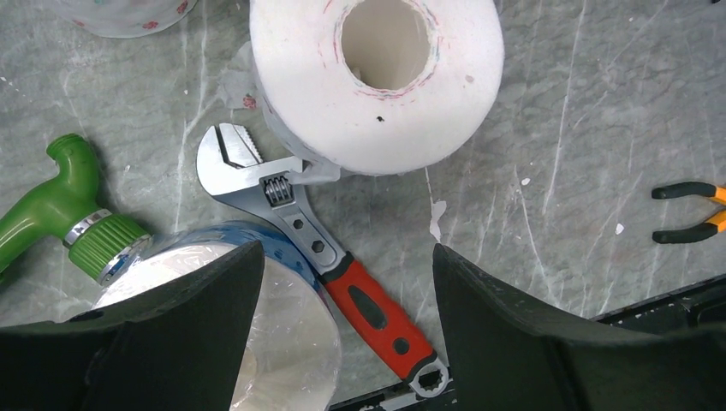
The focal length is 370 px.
range delta the adjustable wrench at (342, 282) minus the surface at (201, 326) ... 17.1 centimeters
closest to lens, the upright white roll at (377, 86) or the surface at (536, 136) ... The upright white roll at (377, 86)
the surface at (668, 95) depth estimate ... 33.1 centimeters
